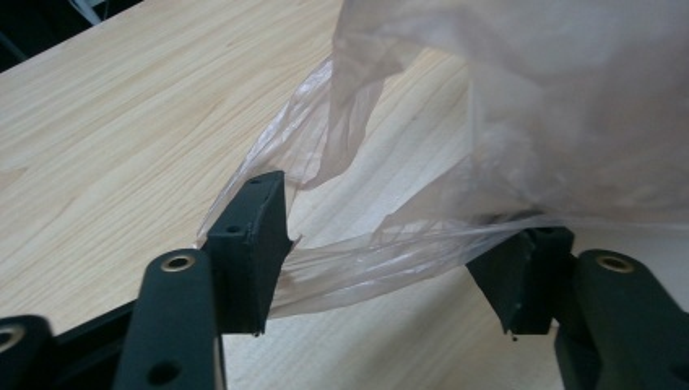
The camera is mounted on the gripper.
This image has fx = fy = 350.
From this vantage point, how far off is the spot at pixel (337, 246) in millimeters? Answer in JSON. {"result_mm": 162}
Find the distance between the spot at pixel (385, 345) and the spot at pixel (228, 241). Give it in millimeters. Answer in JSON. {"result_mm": 89}
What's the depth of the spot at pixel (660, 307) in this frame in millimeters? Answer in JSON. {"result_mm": 60}
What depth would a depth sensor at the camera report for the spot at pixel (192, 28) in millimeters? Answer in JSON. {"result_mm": 329}
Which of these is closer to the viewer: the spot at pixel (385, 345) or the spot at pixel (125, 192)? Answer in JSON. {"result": "spot at pixel (385, 345)"}
